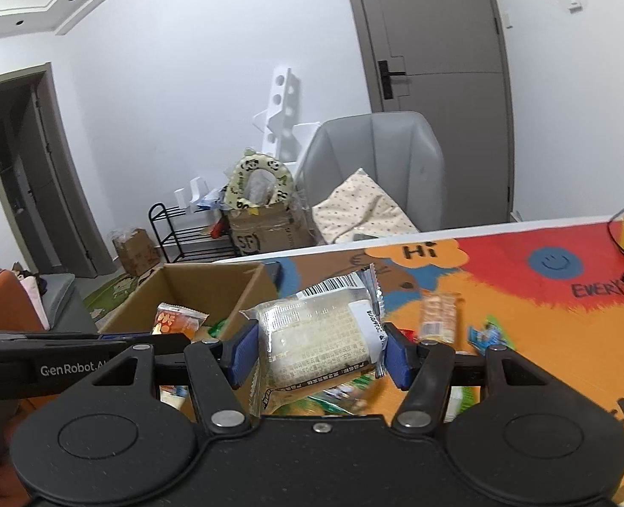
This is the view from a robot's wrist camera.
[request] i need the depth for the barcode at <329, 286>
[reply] 14.6 cm.
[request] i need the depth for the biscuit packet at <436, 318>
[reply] 30.8 cm.
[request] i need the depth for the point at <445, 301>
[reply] 32.8 cm.
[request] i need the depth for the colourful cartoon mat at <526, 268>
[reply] 37.2 cm.
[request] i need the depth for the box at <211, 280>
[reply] 36.1 cm.
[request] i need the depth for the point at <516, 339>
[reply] 27.7 cm.
